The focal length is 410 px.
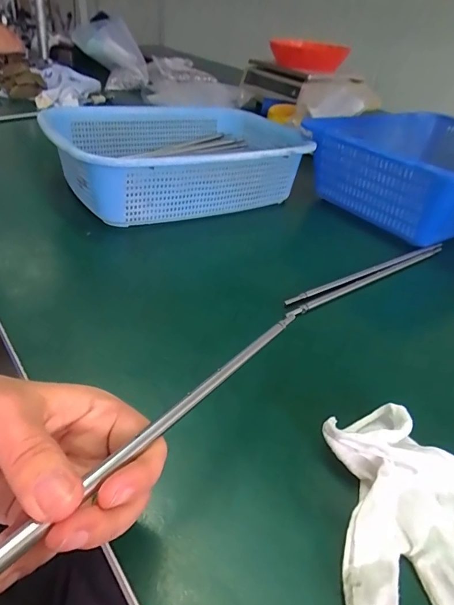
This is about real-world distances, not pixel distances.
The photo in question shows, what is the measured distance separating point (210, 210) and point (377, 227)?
0.226 metres

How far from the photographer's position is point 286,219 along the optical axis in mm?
599

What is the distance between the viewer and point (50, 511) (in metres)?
0.142

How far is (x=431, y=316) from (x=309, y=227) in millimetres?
217

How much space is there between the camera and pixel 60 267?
1.029 meters

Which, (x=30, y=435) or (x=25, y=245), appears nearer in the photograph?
(x=30, y=435)

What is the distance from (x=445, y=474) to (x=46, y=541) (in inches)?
8.57

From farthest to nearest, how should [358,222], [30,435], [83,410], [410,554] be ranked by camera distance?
[358,222], [410,554], [83,410], [30,435]

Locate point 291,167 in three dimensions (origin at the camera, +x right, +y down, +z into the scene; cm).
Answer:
(8.6, -18.0, 54.6)

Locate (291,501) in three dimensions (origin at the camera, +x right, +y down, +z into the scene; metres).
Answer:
(0.039, 0.120, 0.246)

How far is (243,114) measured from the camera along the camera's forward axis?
0.635m

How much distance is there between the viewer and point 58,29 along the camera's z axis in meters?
1.295

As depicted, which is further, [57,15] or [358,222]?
[57,15]

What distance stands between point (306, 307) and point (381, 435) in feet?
0.545

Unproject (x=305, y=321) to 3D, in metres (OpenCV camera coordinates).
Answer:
(0.076, 0.019, 0.398)

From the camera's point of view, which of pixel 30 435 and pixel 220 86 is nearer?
pixel 30 435

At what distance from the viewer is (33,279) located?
1.041 metres

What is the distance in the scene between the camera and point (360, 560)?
209mm

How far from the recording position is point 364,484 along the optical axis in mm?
245

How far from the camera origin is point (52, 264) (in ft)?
3.401

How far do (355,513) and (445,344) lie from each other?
27.8 centimetres

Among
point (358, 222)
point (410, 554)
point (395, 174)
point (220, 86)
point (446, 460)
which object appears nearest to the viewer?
point (410, 554)

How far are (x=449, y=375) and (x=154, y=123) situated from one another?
1.709ft
